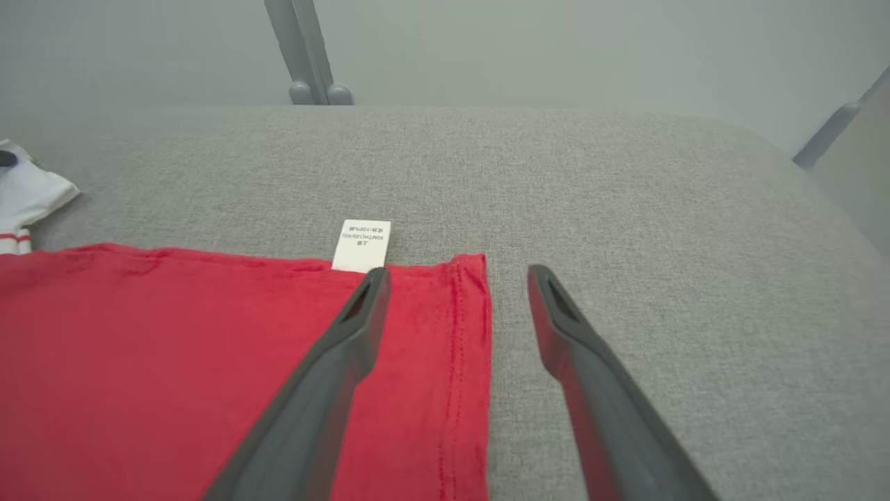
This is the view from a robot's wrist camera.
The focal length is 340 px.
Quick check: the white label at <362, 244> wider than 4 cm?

No

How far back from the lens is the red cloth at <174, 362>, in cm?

~15.3 cm

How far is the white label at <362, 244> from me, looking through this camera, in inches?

~7.3 in

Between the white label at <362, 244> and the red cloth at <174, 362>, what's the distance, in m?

~0.101 m

